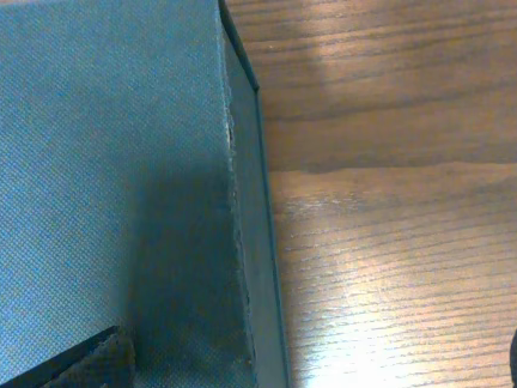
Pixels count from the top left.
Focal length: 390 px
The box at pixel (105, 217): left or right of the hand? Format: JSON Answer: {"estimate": "left"}
